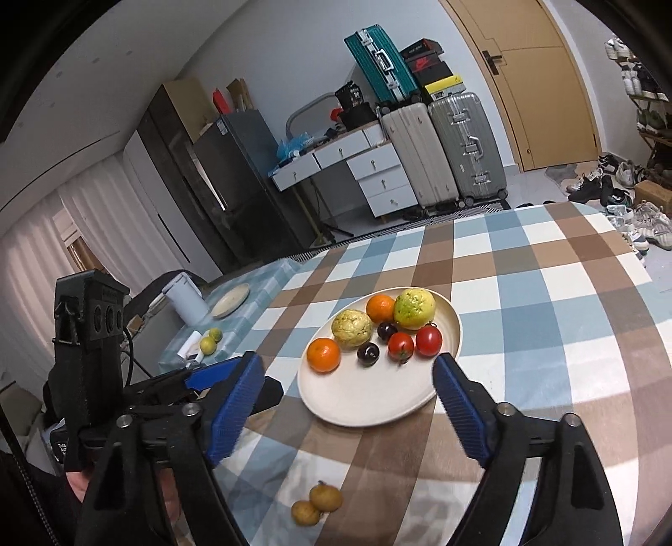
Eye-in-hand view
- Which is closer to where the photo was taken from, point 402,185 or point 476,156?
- Point 476,156.
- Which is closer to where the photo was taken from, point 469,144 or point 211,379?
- Point 211,379.
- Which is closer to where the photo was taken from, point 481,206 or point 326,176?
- Point 481,206.
